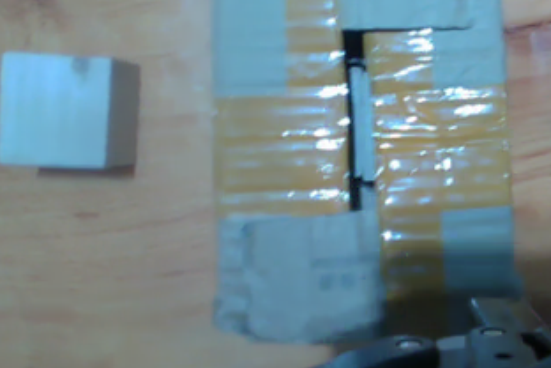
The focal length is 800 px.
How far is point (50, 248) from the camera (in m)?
0.411
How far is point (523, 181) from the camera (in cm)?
41.0
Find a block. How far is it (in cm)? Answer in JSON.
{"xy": [66, 94], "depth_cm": 36.2}
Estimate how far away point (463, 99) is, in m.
0.298
